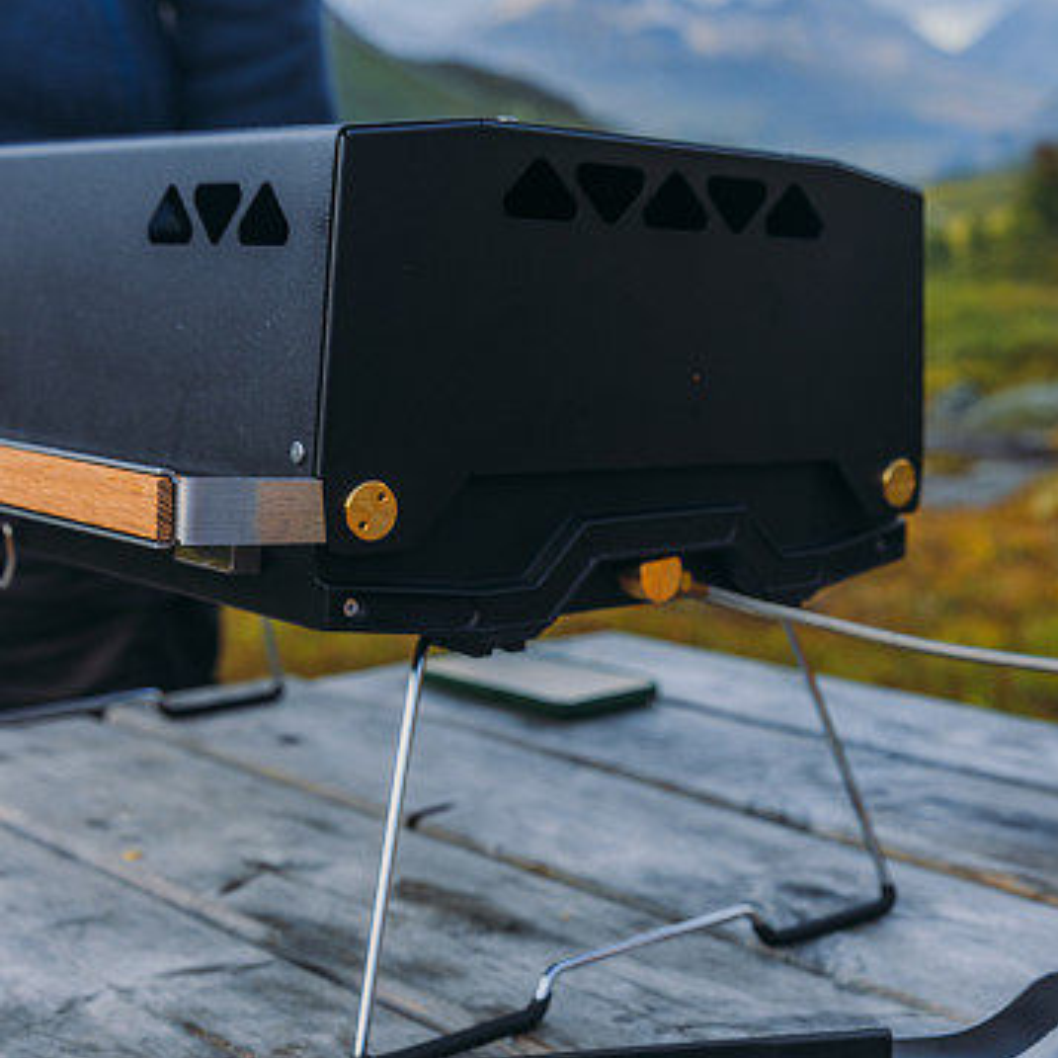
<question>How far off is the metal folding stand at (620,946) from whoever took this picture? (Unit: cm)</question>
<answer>81.6 centimeters</answer>
